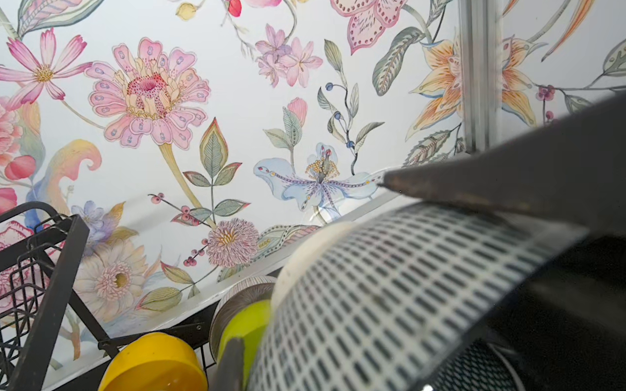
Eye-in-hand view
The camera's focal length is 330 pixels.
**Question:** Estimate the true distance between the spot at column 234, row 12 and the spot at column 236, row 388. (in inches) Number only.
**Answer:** 17.1

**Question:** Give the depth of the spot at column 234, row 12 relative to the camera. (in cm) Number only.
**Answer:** 41.0

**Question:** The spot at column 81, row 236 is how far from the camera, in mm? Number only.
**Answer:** 267

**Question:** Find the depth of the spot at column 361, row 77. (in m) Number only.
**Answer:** 0.529

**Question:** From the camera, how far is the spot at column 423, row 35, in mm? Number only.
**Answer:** 539

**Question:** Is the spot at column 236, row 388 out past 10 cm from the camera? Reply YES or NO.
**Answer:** NO

